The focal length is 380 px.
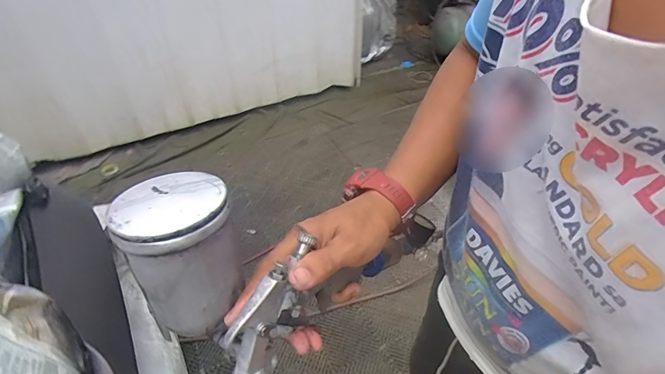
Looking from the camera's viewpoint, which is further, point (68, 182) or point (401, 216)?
point (68, 182)

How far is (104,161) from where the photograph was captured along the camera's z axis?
7.147ft

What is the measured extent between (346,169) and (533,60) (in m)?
1.89

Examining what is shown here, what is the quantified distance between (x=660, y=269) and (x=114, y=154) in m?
2.49

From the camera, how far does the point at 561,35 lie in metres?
0.25

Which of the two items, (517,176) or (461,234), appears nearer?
(517,176)

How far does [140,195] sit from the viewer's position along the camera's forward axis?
26.6cm

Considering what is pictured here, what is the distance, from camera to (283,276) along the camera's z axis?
0.961 ft

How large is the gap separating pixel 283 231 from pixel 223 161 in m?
0.64

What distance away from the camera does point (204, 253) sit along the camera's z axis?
254mm

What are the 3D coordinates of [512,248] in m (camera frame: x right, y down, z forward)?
(0.159, 0.054, 0.334)

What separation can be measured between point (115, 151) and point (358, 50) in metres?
1.70

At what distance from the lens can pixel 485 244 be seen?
368mm

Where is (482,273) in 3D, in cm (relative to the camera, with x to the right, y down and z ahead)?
(14.9, 8.6, 37.8)

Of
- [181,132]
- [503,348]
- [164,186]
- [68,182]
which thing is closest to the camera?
[164,186]

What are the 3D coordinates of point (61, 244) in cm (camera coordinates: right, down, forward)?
(-46.8, 10.0, 65.4)

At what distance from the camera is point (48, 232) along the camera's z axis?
64.1 centimetres

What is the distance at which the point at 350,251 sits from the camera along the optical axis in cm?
31.6

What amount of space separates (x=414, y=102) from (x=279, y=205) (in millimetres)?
1386

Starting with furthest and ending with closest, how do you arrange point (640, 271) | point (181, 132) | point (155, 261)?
point (181, 132), point (155, 261), point (640, 271)

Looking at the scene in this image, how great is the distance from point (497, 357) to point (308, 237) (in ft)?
0.89

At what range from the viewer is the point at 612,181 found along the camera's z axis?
0.703 ft
